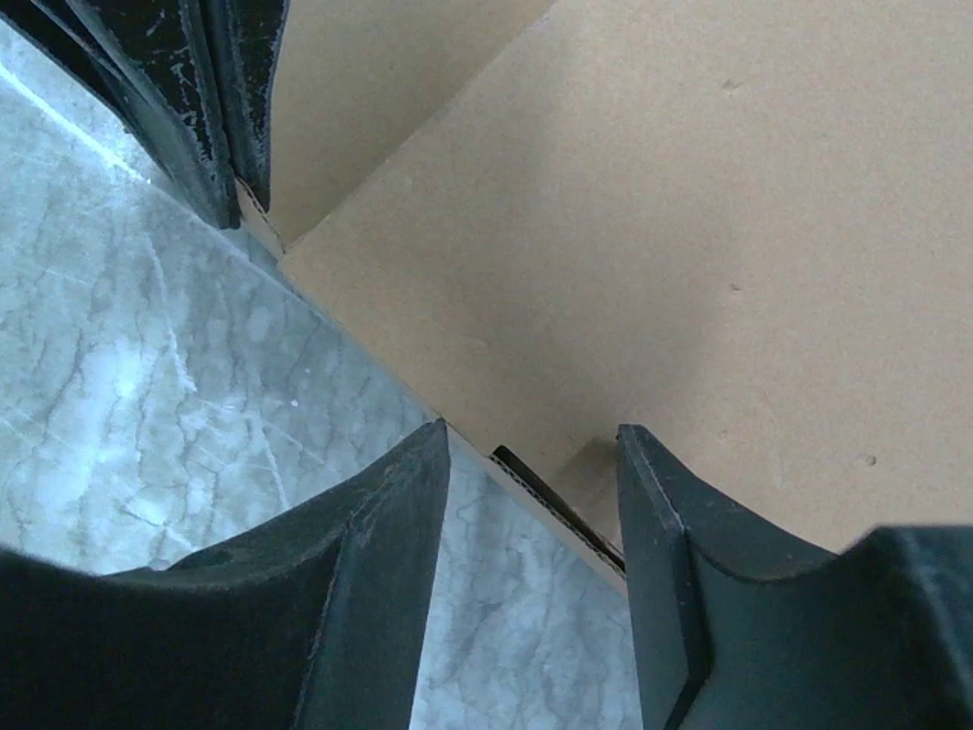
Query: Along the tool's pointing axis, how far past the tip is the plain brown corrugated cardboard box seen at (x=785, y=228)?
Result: 48 mm.
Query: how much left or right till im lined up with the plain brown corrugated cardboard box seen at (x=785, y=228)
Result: Right by 62 mm.
